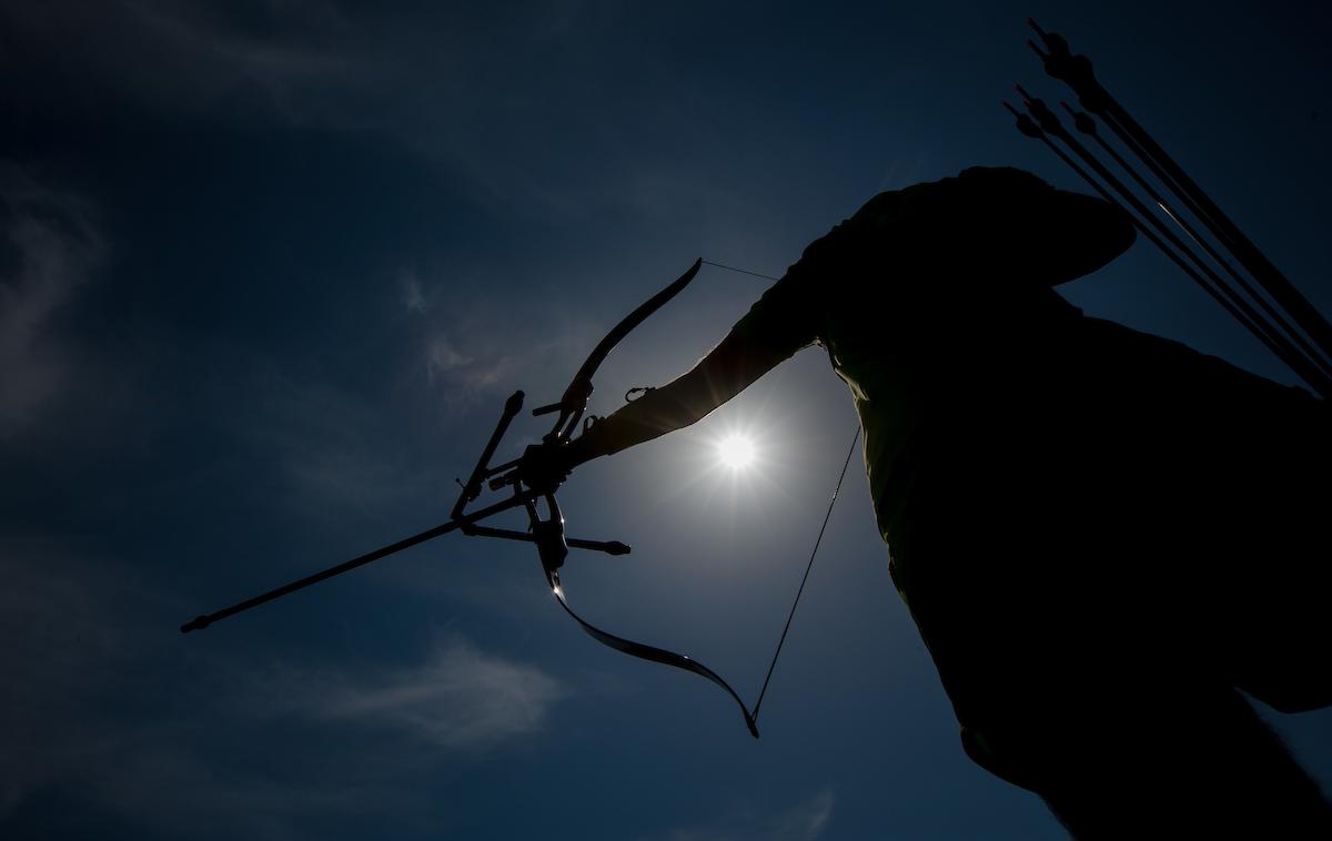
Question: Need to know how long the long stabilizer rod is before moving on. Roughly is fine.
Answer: About 76 cm

